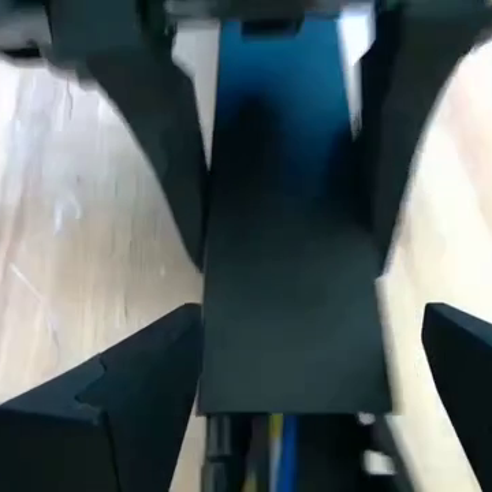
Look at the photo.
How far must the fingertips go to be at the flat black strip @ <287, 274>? 0.020 m
